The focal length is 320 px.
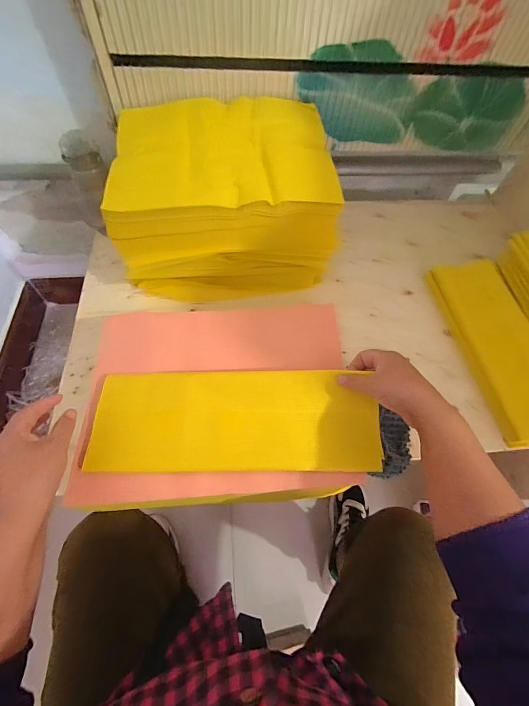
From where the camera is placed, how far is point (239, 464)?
1.309ft

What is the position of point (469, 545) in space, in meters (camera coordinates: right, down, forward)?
(0.169, 0.159, 0.264)

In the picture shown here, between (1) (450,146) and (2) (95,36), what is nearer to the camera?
(2) (95,36)

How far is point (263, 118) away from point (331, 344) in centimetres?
41.2

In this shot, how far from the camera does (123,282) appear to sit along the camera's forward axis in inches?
25.92

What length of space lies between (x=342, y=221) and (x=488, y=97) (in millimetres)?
364

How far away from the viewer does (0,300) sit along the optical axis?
0.895 meters

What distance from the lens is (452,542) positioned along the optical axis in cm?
28.3

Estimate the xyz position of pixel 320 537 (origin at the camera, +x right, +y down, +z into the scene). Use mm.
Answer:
(140, 460, 798)

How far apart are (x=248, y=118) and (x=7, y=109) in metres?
0.695

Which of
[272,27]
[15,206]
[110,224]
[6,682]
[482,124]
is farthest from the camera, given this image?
[15,206]

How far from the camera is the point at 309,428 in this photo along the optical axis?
0.411 m

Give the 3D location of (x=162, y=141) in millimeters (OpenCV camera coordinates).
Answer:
(-168, -351, 532)

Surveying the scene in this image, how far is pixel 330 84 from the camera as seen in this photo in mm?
600

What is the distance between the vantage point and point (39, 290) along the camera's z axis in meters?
1.050

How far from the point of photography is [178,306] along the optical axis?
2.075 feet

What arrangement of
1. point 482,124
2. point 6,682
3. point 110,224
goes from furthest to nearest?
point 482,124
point 110,224
point 6,682

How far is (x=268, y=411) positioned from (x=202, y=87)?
595 mm

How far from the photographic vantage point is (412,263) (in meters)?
0.699

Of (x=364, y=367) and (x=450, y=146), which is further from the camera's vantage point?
(x=450, y=146)

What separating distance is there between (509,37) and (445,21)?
135mm

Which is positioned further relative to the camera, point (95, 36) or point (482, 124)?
point (482, 124)

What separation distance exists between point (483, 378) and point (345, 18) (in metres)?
0.640
